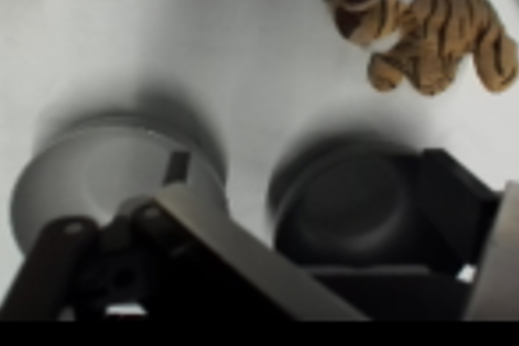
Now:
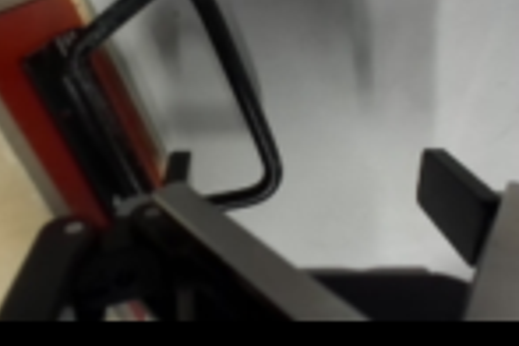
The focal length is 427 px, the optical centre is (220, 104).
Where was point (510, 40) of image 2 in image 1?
out of view
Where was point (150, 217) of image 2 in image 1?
on the gripper
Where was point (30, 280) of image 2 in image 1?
on the gripper
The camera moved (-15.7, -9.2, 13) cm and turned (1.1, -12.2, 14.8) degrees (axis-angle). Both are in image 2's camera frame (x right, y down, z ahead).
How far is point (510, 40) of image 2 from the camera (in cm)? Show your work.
Match in image 1: out of view, so can't triangulate
Depth ≈ 19.9 cm
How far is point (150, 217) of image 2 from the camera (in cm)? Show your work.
Match in image 1: it moves with the camera, so can't triangulate
Depth ≈ 10.5 cm
